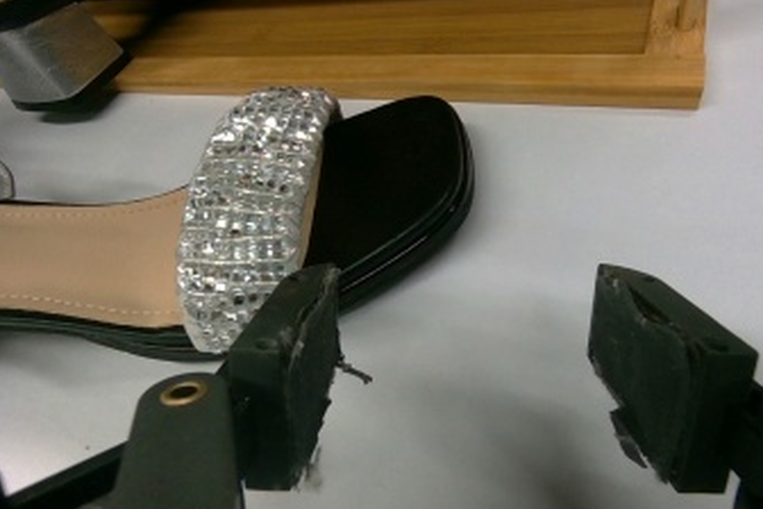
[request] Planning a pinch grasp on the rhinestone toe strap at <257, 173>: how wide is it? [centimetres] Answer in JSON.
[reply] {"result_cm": 3.1}
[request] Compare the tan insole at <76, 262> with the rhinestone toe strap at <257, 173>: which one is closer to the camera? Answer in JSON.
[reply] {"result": "rhinestone toe strap"}
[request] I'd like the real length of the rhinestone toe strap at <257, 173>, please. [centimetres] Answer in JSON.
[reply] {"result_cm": 8.3}
